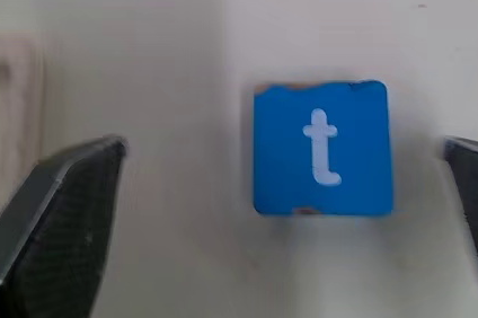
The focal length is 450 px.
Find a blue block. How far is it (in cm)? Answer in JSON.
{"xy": [322, 147], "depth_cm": 9.9}
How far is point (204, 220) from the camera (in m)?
0.104
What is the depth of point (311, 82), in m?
0.112
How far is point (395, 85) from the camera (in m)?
0.110
